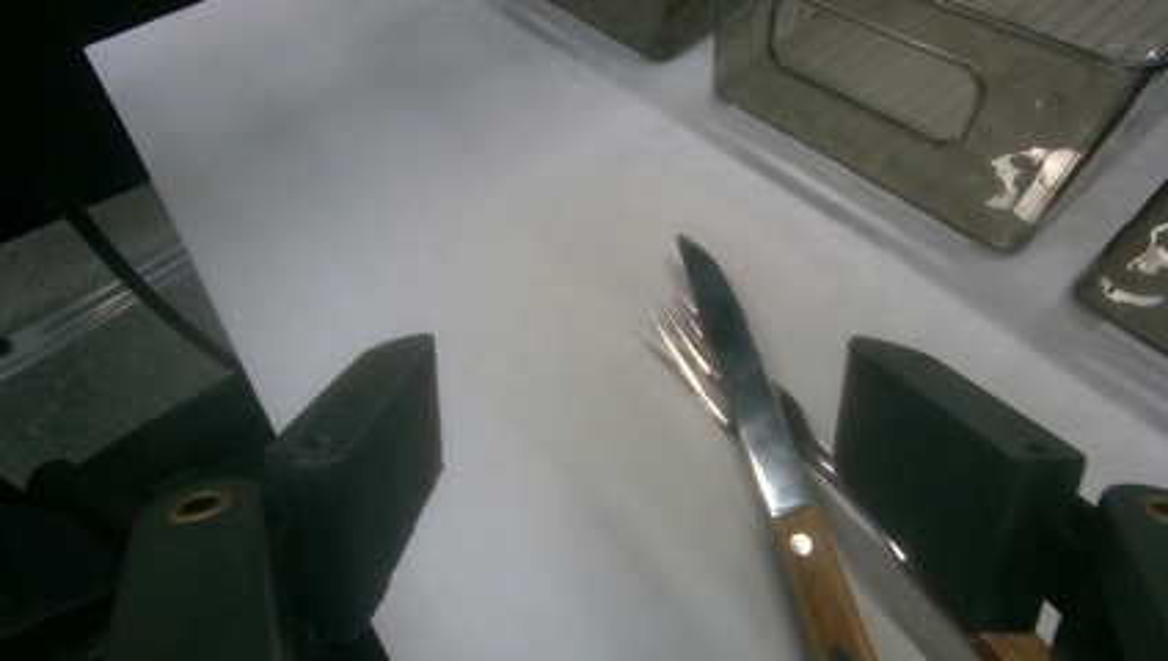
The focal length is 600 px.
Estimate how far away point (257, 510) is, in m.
0.061
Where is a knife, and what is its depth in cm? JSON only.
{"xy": [825, 601], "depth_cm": 15.2}
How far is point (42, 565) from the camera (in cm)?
26.0
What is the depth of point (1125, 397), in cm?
18.6
